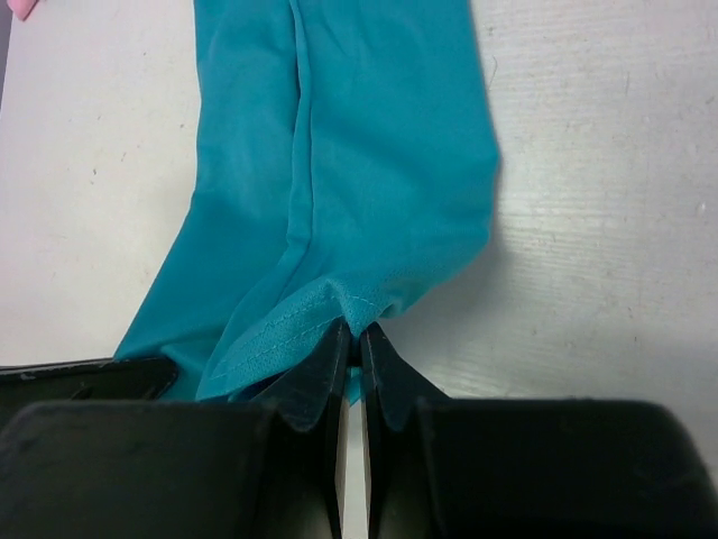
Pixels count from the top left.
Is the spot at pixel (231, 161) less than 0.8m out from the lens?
yes

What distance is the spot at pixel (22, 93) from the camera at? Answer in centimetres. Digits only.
47.1

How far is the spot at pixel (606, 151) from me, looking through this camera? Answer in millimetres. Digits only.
220

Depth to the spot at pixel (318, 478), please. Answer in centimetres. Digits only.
6.4

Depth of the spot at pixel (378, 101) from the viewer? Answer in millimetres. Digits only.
270

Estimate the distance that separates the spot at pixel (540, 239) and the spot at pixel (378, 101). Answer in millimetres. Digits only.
126

